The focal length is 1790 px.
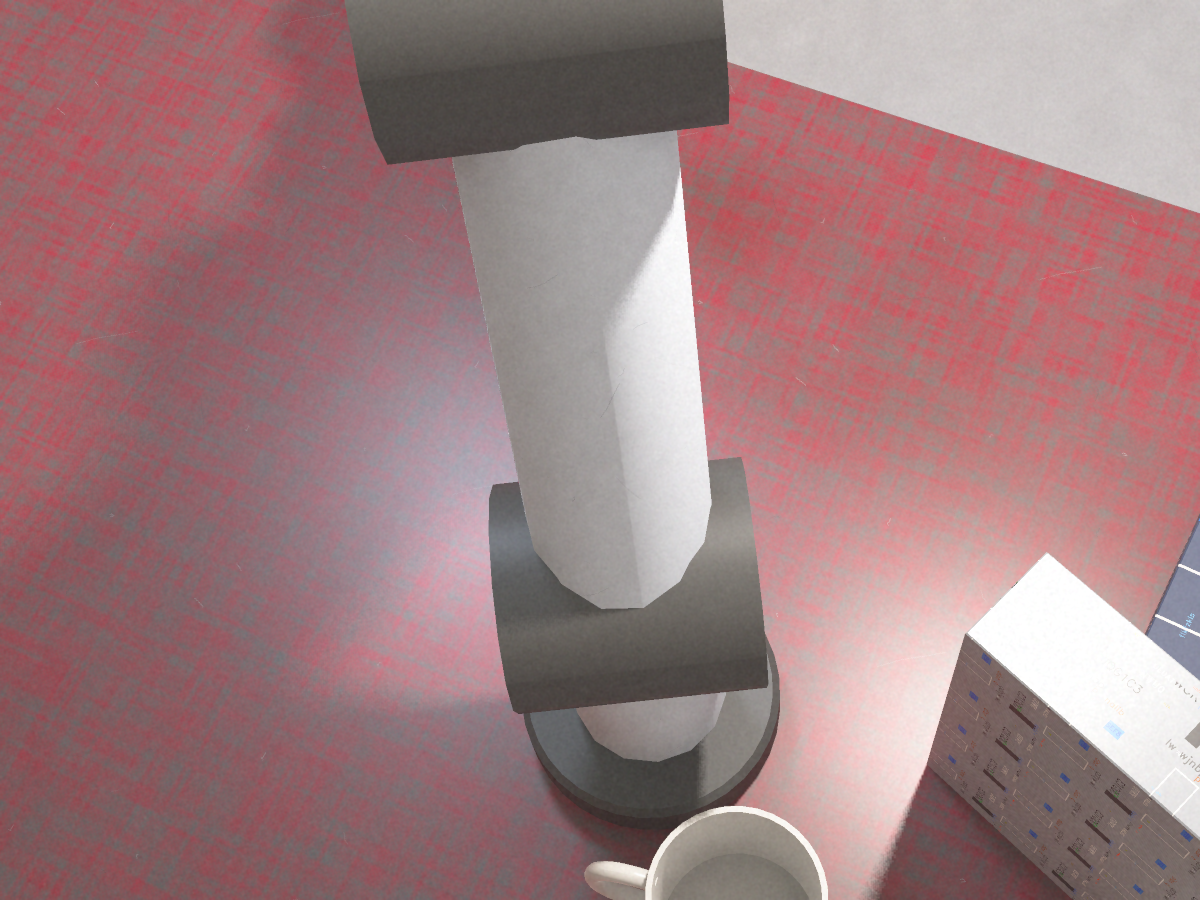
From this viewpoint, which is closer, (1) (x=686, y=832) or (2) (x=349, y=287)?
(1) (x=686, y=832)

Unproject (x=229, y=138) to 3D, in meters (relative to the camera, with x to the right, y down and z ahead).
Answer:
(-0.252, -0.212, 1.221)

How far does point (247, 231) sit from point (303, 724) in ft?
1.13

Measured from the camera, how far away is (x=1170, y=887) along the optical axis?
0.82 metres

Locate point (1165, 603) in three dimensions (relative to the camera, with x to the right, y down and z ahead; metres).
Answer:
(0.311, 0.084, 0.987)

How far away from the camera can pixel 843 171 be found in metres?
1.17

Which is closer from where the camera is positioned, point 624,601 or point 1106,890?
point 624,601

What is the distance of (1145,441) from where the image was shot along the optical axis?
106.9 cm

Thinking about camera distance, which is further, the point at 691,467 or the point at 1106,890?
the point at 1106,890

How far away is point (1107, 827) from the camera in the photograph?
833 millimetres

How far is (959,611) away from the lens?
3.391 ft

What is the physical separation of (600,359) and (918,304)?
1.573 ft

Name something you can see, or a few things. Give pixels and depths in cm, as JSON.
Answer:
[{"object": "mug", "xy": [720, 862], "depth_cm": 98.0}]

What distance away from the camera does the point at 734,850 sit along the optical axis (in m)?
0.97

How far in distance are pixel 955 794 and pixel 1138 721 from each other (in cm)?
22.8

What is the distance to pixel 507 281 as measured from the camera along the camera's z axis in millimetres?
670

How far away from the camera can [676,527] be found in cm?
77.3

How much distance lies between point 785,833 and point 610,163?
0.41 meters
